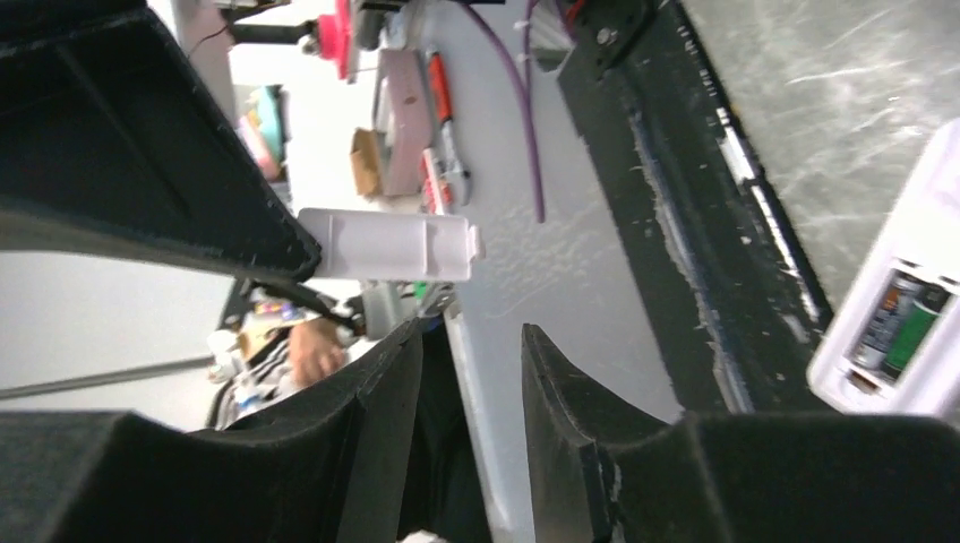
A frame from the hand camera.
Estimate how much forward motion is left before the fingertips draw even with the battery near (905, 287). Around 0.039 meters to go.
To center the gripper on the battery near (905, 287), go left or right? For the battery near (905, 287), it's right.
